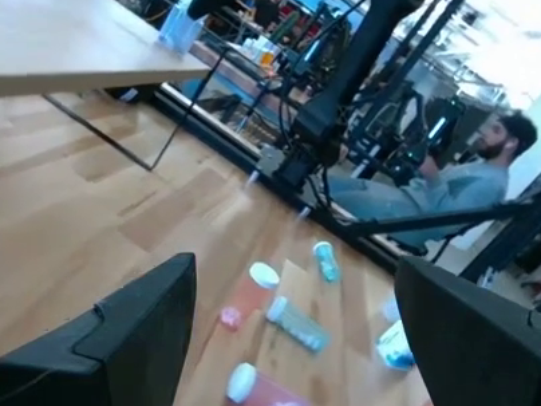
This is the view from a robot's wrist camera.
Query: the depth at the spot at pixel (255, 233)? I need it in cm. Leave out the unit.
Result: 57.8
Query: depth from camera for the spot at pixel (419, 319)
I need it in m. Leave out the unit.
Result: 0.094
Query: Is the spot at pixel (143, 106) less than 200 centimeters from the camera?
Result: Yes
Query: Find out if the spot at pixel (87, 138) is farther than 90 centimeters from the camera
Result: No
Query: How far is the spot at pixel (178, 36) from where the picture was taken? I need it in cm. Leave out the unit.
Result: 45.3
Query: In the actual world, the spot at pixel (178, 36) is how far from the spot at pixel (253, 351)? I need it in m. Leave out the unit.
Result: 0.324
